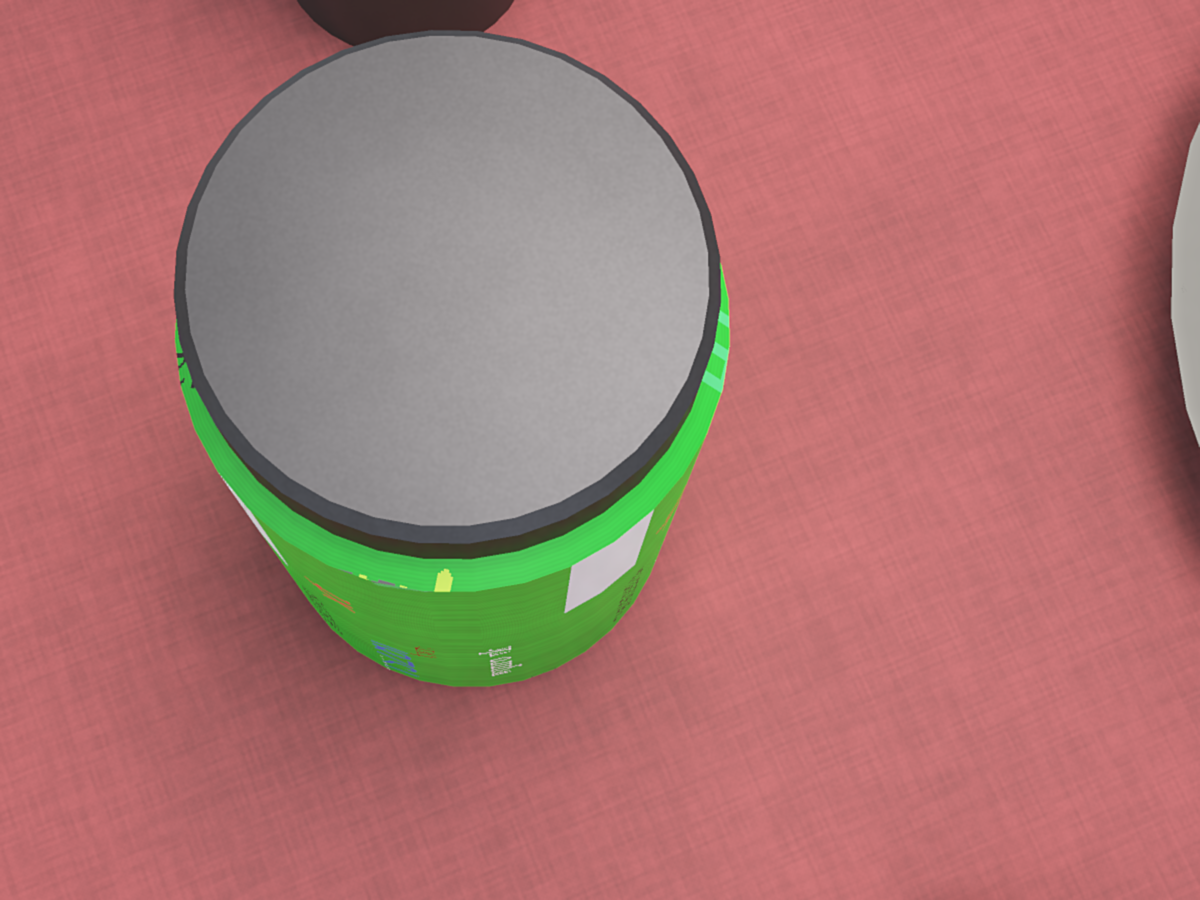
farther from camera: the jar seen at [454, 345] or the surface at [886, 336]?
surface at [886, 336]
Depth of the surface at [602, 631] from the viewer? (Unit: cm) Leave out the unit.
34.4
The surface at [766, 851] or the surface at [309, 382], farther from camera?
surface at [766, 851]
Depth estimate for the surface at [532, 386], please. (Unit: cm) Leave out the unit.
23.0
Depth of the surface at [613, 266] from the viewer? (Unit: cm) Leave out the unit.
23.5
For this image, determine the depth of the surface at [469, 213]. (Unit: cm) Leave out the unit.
23.6
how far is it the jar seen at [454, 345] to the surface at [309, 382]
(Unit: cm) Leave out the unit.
2.0
